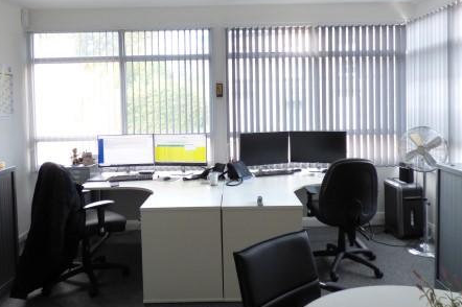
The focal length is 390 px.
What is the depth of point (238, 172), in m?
3.743
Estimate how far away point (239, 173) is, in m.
3.743
